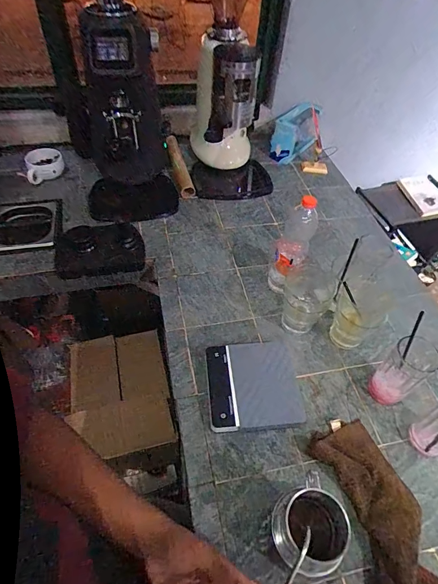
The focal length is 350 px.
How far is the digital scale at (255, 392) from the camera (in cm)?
64.1
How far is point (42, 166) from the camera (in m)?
0.98
